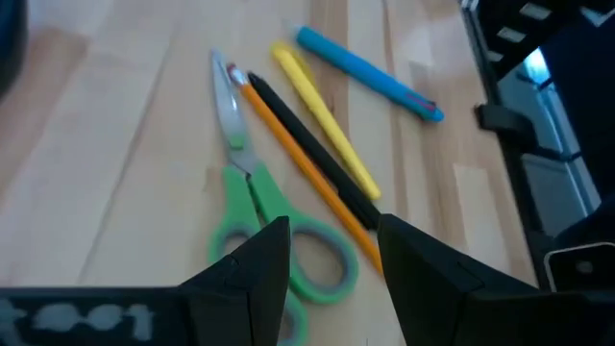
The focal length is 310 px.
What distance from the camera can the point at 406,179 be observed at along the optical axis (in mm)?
221

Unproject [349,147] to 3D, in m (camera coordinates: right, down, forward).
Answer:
(0.026, -0.019, 0.208)

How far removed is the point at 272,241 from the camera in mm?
82

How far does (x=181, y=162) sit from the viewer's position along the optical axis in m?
0.18

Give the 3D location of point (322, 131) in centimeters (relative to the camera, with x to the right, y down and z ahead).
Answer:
(0.9, -3.2, 21.8)

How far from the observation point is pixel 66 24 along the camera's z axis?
0.20 m

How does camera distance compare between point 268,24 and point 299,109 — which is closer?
point 299,109

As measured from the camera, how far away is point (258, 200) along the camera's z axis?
0.576 ft

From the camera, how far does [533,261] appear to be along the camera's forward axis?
219 millimetres

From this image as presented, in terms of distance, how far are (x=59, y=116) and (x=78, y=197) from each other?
0.05m

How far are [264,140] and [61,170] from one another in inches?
4.29

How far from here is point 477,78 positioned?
303mm

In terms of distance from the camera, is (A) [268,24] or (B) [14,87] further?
(A) [268,24]

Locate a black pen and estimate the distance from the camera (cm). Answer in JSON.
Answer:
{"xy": [312, 154], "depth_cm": 20.1}

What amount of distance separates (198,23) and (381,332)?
0.788 ft

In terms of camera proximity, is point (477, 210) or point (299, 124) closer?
point (299, 124)

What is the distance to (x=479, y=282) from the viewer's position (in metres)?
0.06

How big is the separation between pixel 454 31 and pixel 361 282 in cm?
29.2
